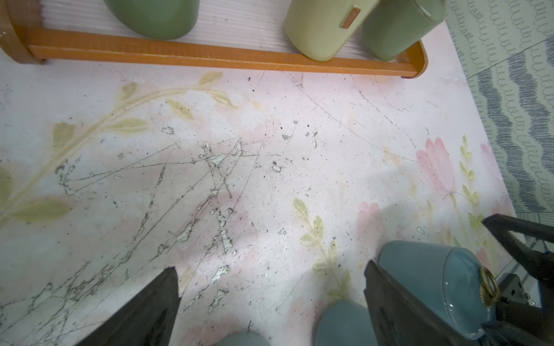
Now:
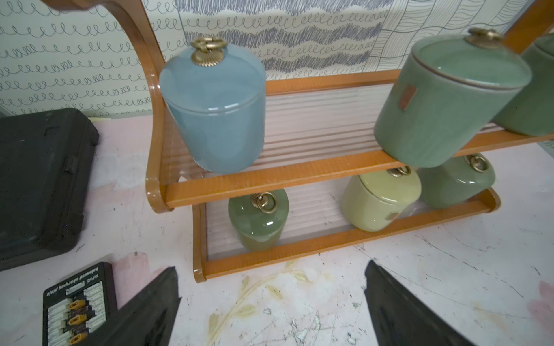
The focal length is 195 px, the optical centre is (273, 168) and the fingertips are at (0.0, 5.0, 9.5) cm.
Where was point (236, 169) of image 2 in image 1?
out of view
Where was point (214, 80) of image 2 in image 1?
out of view
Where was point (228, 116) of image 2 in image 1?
out of view
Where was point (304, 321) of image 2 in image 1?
[222, 146]
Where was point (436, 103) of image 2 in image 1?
out of view
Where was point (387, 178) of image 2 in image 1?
out of view
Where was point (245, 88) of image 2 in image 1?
out of view
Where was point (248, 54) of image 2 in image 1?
out of view
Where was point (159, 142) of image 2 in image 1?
out of view
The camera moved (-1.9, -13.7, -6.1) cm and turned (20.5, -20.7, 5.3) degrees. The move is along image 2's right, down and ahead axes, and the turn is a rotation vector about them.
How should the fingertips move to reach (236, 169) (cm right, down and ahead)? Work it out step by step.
Match in image 1: out of view, so can't triangulate
Depth ≈ 18.0 cm
Right of the camera = (x − centre x) × depth ÷ focal length = (236 − 273) × 18.0 ÷ 195 = -3.4 cm
Down from the camera = (y − centre y) × depth ÷ focal length = (169 − 168) × 18.0 ÷ 195 = 0.1 cm
From the fingertips = (right, down, depth) − fingertips = (-3.4, 0.1, 18.0) − (0.0, 5.0, 9.5) = (-3.4, -4.9, 8.5) cm
Is that point where the fingertips would close? no
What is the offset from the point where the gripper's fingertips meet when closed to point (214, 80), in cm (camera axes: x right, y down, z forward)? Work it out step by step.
Match in image 1: out of view, so can't triangulate
Depth ≈ 12.5 cm
Right of the camera ≈ -3.7 cm
Down from the camera ≈ -5.3 cm
From the fingertips = (right, down, depth) − fingertips = (-3.7, -5.3, 12.5) − (0.0, 5.0, 9.5) = (-3.7, -10.3, 3.0) cm
Is that point where the fingertips would close? no
